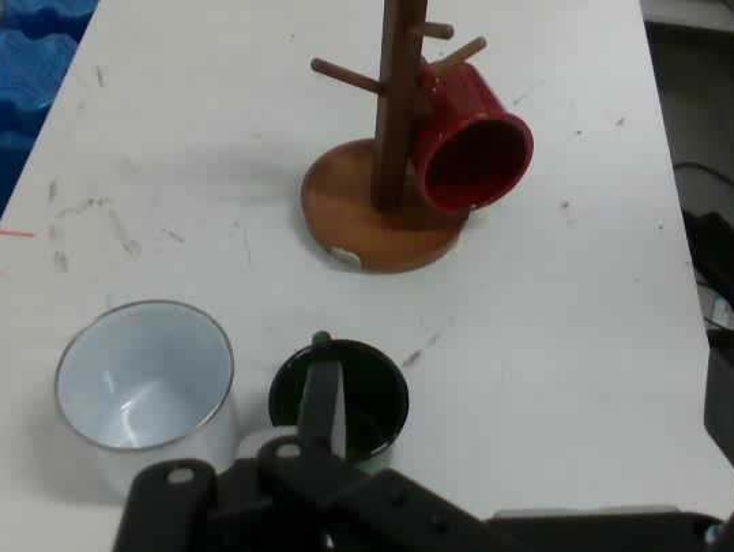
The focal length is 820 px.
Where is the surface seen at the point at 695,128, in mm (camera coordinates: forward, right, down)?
(2021, 803, -361)

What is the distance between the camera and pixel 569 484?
1.777 feet

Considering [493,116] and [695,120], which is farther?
[695,120]

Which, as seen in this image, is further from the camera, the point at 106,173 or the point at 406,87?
the point at 106,173

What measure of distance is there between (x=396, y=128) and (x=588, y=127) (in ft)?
0.858

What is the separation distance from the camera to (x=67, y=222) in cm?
65.1

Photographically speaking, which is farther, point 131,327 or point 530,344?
point 530,344

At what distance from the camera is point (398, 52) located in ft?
1.764

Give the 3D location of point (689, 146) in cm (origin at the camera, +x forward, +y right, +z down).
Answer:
(197.5, 77.3, -31.0)

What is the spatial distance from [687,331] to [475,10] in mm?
428

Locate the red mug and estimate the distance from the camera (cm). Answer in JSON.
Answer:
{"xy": [475, 141], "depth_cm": 64.3}

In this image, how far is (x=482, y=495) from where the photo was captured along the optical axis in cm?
53.3

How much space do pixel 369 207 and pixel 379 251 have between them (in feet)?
0.148

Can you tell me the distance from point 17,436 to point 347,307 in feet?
0.783

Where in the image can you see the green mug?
(369, 393)

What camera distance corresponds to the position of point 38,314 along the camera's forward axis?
596 millimetres

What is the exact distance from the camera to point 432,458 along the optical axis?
546 millimetres

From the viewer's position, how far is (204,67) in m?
0.780

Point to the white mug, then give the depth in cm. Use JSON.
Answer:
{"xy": [145, 380], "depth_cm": 52.2}

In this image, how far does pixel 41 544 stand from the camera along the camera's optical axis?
0.492 metres
